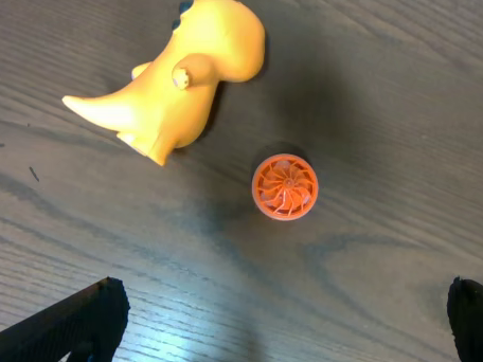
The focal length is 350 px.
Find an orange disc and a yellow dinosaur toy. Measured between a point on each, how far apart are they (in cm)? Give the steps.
Orange disc: at (285, 186), depth ≈ 26.0 cm
Yellow dinosaur toy: at (156, 111), depth ≈ 22.4 cm
Offset across the image ≈ 9.8 cm
Depth offset = 26.0 - 22.4 = 3.6 cm
Straight-line distance = sqrt(offset across the image^2 + depth offset^2) = sqrt(9.8^2 + 3.6^2) = 10.4 cm
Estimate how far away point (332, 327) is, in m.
0.28
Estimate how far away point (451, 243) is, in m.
0.30
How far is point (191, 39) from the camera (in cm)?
23.7
